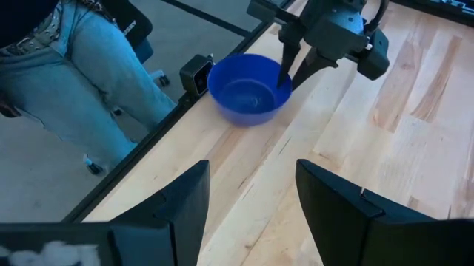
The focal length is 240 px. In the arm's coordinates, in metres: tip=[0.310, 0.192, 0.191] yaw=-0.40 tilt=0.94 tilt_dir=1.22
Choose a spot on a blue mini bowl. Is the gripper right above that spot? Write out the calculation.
Blue mini bowl: at (242, 80)
Going straight down, the gripper lands at: (256, 241)
Gap right in the image ~ -0.012 m
Gap up in the image ~ 0.239 m
Image right, in the arm's axes = (cos(yaw), sin(yaw)) = (cos(-0.40), sin(-0.40)) = (0.921, -0.389)
Image up, in the arm's axes = (-sin(yaw), cos(yaw)) = (0.389, 0.921)
Move = gap right * image right + gap up * image up = -0.012 * (0.921, -0.389) + 0.239 * (0.389, 0.921) = (0.082, 0.225) m
New position = tip + move = (0.310, 0.192) + (0.082, 0.225) = (0.392, 0.417) m
Length of the move = sqrt(0.082**2 + 0.225**2) = 0.239 m
Lined up (within 0.02 m)? 0.239 >= 0.02, so no
